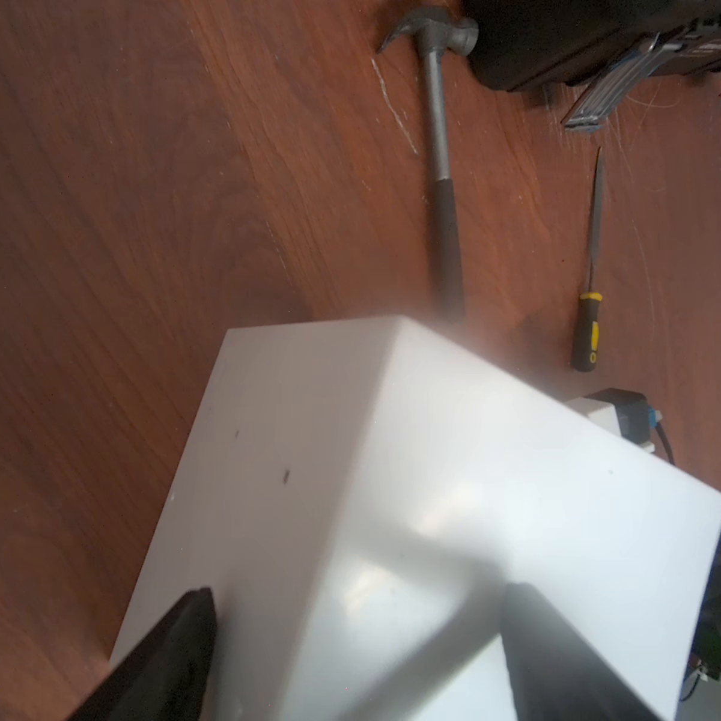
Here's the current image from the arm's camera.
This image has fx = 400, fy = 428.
If the hammer located at (439,36) stays put, does the yellow-and-black screwdriver located at (583,358) need a nudge closer to the camera or farther from the camera to meet it?

Closer

Pretend the robot grabs the yellow-and-black screwdriver located at (583,358) and brings it to the hammer located at (439,36). Does the gripper carry it left or right in the frame?

Left

With the hammer located at (439,36) as the reference, is the yellow-and-black screwdriver located at (583,358) down or up on screen?

Down

